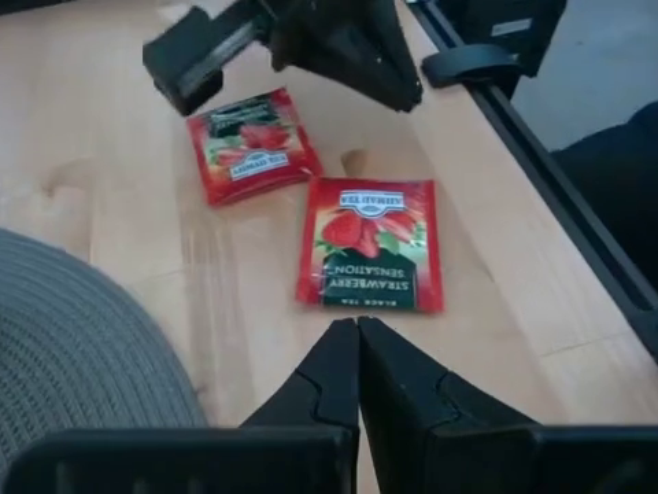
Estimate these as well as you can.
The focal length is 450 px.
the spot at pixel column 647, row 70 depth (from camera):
1.429 m
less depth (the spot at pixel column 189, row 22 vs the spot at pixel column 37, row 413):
the spot at pixel column 37, row 413
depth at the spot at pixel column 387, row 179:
0.244 m
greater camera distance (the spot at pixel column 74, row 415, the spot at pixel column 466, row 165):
the spot at pixel column 466, row 165
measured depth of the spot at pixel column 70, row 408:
0.181 m
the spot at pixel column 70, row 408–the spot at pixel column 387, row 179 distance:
0.186 m
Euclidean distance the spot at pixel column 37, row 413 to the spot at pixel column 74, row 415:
0.017 m
